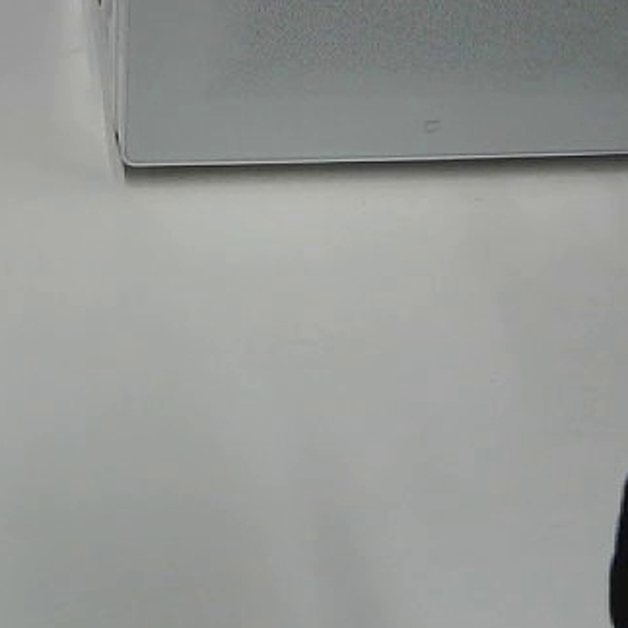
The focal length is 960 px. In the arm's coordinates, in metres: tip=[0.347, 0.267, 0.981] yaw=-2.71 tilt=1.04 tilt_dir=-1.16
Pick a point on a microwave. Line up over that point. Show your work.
Microwave: at (455, 6)
Spot straight below the gripper: below the picture
Offset right in the picture ~ 0.114 m
Offset up in the picture ~ 0.347 m
Picture right, in the arm's axes = (cos(yaw), sin(yaw)) = (cos(-2.71), sin(-2.71)) = (-0.908, -0.418)
Picture up, in the arm's axes = (-sin(yaw), cos(yaw)) = (0.418, -0.908)
Move = offset right * picture right + offset up * picture up = 0.114 * (-0.908, -0.418) + 0.347 * (0.418, -0.908) = (0.042, -0.363) m
Goal = tip + move = (0.347, 0.267) + (0.042, -0.363) = (0.389, -0.096) m
Length of the move = sqrt(0.042**2 + (-0.363)**2) = 0.365 m
Already lined up (within 0.02 m)? 0.365 >= 0.02, so no
